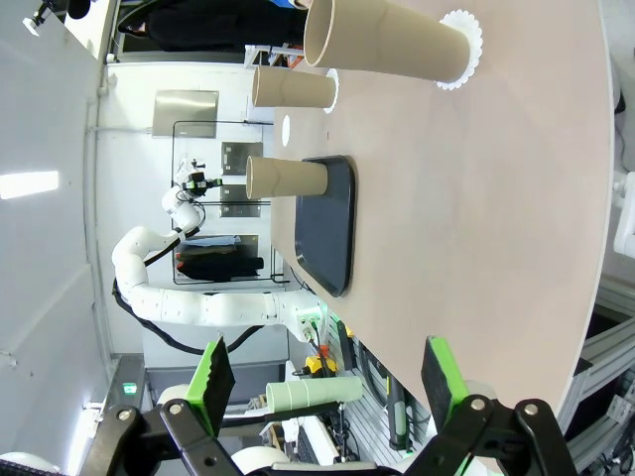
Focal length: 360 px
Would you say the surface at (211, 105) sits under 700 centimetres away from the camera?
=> Yes
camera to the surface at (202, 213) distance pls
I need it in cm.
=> 140.7
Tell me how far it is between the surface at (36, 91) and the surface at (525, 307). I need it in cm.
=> 320.2
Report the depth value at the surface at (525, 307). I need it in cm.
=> 27.5
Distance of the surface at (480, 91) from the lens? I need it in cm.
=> 31.0
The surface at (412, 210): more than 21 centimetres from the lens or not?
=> Yes
